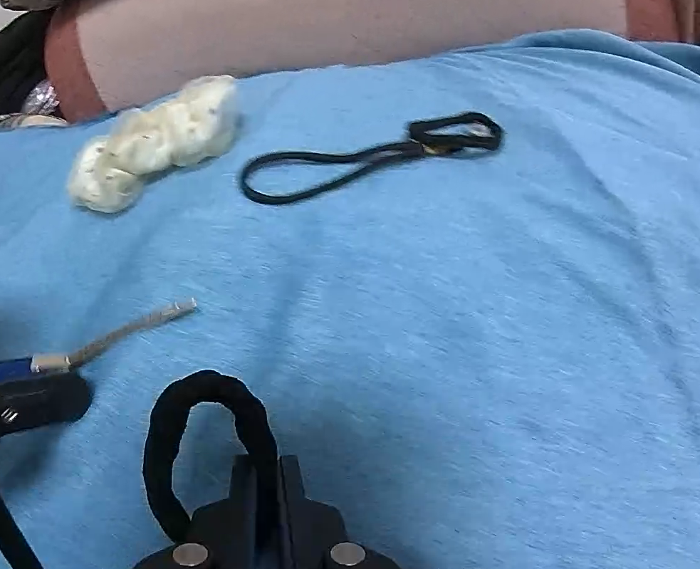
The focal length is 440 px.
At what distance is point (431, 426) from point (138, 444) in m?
0.101

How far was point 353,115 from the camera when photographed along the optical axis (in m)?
0.278

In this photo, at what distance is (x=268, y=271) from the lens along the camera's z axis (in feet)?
0.599

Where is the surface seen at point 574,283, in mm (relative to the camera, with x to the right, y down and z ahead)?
(88, -3, 155)

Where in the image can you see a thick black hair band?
(204, 439)

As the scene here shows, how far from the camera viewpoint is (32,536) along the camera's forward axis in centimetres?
10.7

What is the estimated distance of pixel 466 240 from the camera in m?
0.180

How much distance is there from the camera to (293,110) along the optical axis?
0.302 metres

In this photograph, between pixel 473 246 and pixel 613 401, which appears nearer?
pixel 613 401

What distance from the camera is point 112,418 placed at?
14.1cm

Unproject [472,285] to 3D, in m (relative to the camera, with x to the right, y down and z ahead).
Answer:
(0.047, -0.001, 0.163)

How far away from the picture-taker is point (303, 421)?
13.5 centimetres

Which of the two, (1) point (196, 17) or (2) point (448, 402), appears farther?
(1) point (196, 17)

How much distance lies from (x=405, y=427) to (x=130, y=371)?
0.108 meters

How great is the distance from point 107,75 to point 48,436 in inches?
18.12

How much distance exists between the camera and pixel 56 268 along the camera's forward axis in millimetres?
219

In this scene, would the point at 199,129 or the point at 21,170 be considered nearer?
the point at 199,129

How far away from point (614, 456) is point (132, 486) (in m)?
0.158
